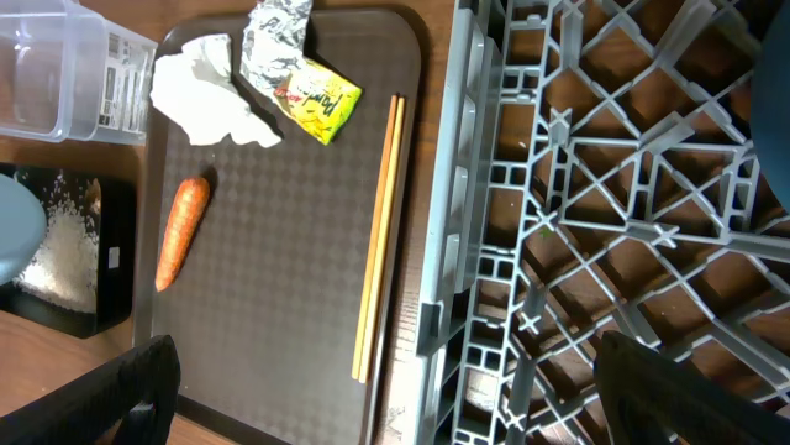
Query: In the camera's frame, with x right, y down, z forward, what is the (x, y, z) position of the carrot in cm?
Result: (-19.5, -1.8, 38.8)
